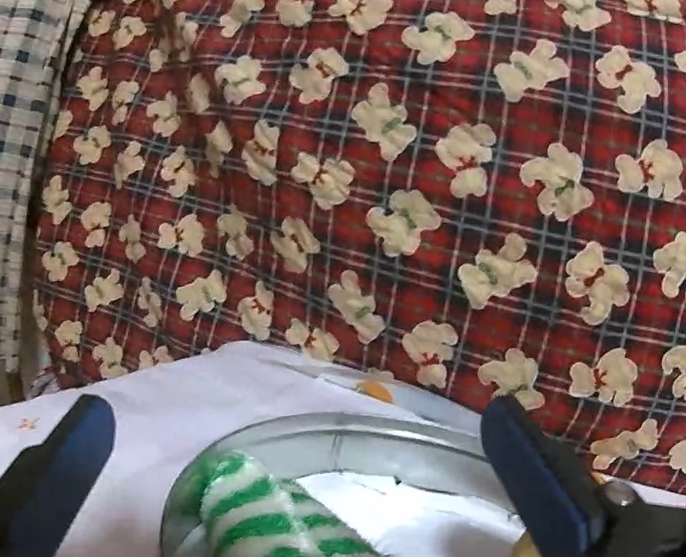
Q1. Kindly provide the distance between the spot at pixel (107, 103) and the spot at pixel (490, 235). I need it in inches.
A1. A straight line from the spot at pixel (107, 103) to the spot at pixel (490, 235) would be 25.4 inches long.

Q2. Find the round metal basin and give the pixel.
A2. (332, 434)

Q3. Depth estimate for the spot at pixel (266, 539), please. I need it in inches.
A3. As far as I can tell, the spot at pixel (266, 539) is 6.0 inches from the camera.

